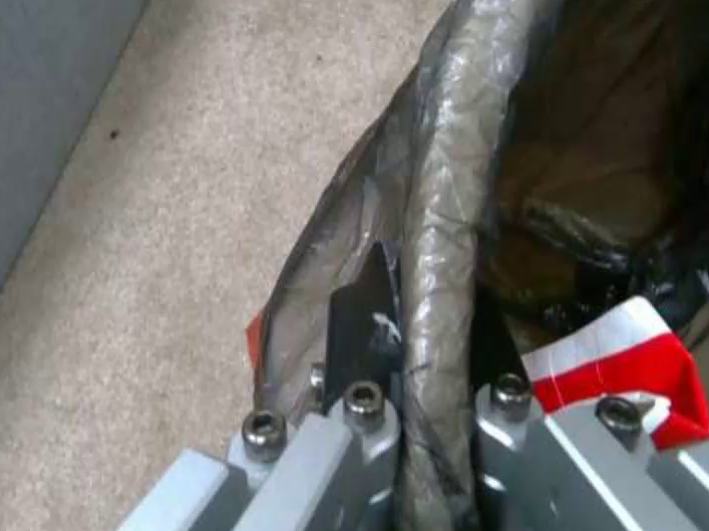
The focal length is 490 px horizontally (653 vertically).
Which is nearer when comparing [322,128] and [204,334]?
[204,334]

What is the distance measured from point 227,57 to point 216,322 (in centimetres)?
26.5

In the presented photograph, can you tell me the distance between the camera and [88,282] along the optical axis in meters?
0.456

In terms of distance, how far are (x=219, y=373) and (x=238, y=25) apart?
34.5 cm

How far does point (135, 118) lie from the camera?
53.9 cm

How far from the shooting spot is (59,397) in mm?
411

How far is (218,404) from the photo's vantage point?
16.13 inches

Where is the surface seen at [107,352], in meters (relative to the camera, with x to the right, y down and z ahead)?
(-0.222, 0.058, 0.428)

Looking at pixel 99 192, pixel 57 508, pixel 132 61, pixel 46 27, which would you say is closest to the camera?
pixel 57 508

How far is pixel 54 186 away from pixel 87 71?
0.100 meters

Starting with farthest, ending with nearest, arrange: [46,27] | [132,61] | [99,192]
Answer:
[132,61] > [99,192] > [46,27]

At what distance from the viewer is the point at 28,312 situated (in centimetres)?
44.2

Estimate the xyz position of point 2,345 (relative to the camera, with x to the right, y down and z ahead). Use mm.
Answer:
(-320, 54, 428)

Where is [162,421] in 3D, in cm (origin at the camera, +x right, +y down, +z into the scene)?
(-16.2, 9.9, 40.3)

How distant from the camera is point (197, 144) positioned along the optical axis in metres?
0.524

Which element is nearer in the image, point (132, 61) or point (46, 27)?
point (46, 27)

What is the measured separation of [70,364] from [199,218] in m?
0.154

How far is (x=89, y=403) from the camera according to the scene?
409mm

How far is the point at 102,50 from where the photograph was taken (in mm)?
532

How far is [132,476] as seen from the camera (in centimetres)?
38.5

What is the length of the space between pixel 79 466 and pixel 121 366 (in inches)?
2.74

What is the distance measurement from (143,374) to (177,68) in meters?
0.290
